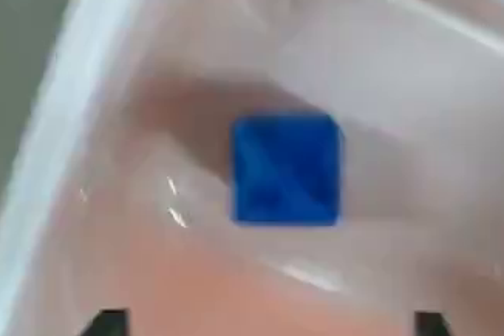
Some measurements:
Question: Let's figure out how wide the blue toy at 286,169 is. In millimeters, please.
Answer: 57

